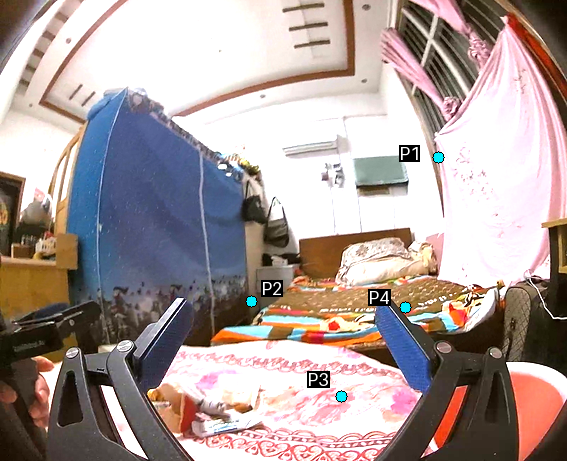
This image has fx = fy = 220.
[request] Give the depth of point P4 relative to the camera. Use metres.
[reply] approximately 0.96 m
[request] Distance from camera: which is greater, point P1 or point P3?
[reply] point P1
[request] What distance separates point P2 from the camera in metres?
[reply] approximately 2.11 m
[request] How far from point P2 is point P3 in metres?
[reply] approximately 1.98 m
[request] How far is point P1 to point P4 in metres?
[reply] approximately 1.44 m
